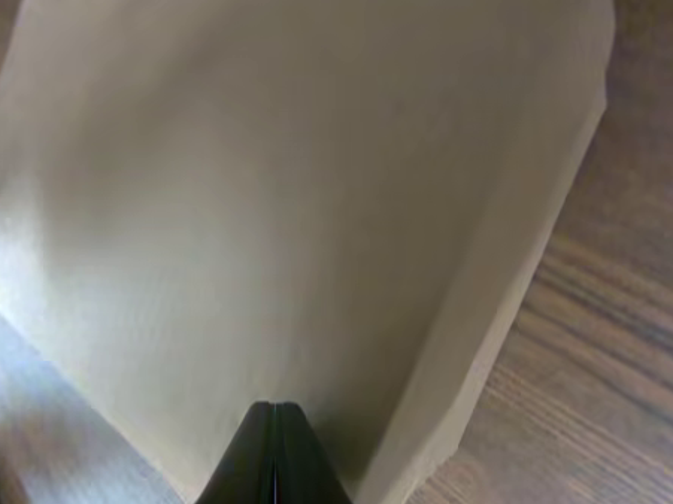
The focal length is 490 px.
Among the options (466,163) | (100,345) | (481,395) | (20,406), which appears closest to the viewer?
(466,163)

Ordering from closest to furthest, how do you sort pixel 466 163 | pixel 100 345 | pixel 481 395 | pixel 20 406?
pixel 466 163, pixel 100 345, pixel 481 395, pixel 20 406

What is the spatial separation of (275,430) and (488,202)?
9.2 cm

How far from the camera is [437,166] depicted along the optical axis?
142 millimetres

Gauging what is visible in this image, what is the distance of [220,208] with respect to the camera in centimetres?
15.3

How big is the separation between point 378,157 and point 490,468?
12.3 cm

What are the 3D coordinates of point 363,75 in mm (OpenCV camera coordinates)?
(8, -55, 150)

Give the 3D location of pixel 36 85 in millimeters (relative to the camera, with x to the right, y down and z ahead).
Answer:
(-117, -65, 175)

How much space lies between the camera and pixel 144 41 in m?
0.165

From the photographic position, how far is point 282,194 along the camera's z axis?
14.9cm

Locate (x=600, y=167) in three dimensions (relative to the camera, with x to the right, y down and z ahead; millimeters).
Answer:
(89, -29, 175)

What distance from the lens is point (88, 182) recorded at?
0.532ft

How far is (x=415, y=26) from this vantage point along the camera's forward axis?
0.149m

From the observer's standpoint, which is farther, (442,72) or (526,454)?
(526,454)

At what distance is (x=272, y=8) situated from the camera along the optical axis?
159 millimetres

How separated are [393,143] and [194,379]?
0.096m

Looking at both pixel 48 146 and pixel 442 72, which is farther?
pixel 48 146

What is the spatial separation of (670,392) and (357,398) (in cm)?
10.1

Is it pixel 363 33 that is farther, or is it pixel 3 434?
pixel 3 434

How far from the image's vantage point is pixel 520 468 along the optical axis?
0.592 ft

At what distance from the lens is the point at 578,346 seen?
17.5cm

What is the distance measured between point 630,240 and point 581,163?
30mm

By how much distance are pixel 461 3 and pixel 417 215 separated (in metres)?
0.064
